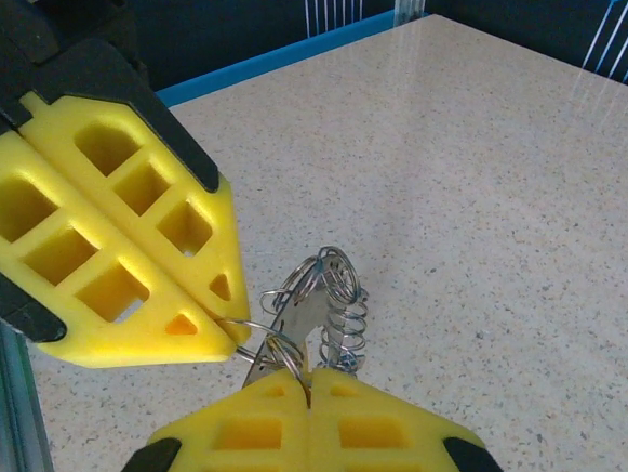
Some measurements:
[INFO] est. distance the spot at (4, 93) to the spot at (363, 119) (centimeters): 45.9
[INFO] the spot at (228, 14) depth estimate (centimeters): 60.4
[INFO] nearest to cam (the spot at (363, 119)|the spot at (4, 93)): spot at (4, 93)
